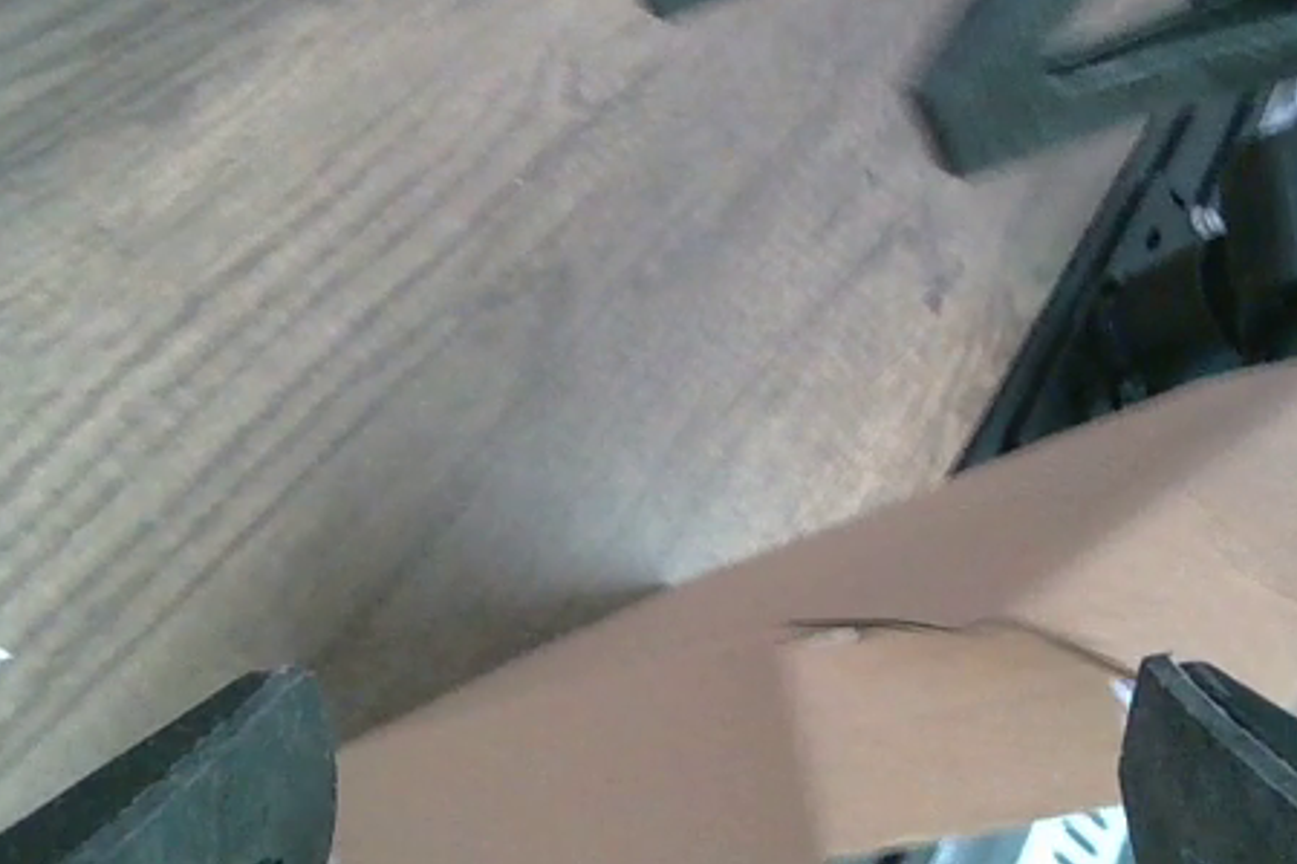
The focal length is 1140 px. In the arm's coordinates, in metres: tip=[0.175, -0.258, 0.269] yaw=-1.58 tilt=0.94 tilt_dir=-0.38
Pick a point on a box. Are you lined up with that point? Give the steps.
Box: at (616, 816)
Where the gripper would land if it went straight down: (308, 796)
Gap right in the picture ~ 0.029 m
Gap up in the picture ~ -0.006 m
Picture right, in the arm's axes = (cos(yaw), sin(yaw)) = (cos(-1.58), sin(-1.58)) = (-0.009, -1.000)
Picture up, in the arm's axes = (-sin(yaw), cos(yaw)) = (1.000, -0.009)
Move = gap right * picture right + gap up * picture up = 0.029 * (-0.009, -1.000) + (-0.006) * (1.000, -0.009) = (-0.006, -0.029) m
New position = tip + move = (0.175, -0.258) + (-0.006, -0.029) = (0.169, -0.287) m
Length of the move = sqrt((-0.006)**2 + (-0.029)**2) = 0.030 m
Lined up (within 0.02 m)? 0.030 >= 0.02, so no
